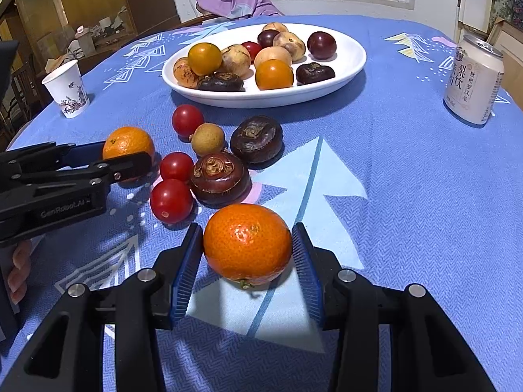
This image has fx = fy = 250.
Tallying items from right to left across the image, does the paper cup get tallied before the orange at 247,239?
No
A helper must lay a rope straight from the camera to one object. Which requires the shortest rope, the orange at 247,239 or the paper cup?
The orange
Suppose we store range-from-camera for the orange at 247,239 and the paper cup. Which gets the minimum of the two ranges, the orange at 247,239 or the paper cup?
The orange
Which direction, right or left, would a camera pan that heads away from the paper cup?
Right
